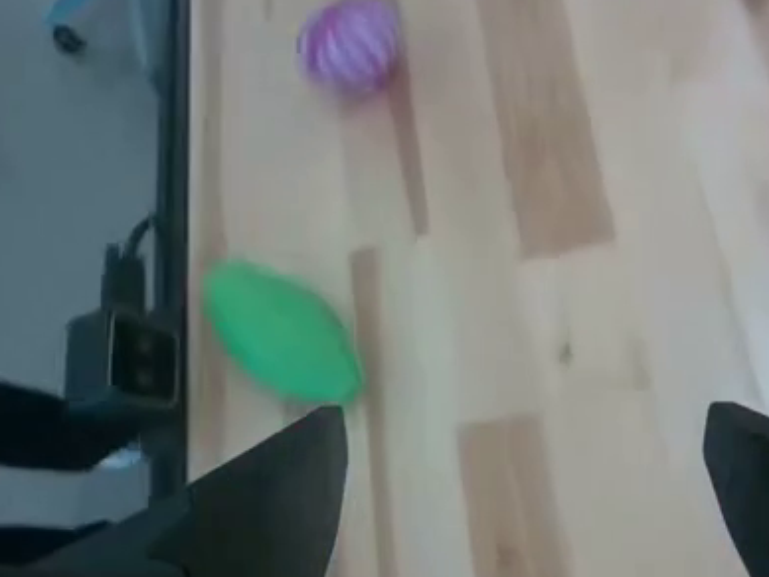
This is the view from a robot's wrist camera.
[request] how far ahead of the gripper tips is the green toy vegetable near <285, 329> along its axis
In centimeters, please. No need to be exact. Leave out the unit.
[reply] 18
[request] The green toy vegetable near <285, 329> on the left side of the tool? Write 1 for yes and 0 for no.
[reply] 1
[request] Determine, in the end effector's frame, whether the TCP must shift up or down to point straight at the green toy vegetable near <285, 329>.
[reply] down
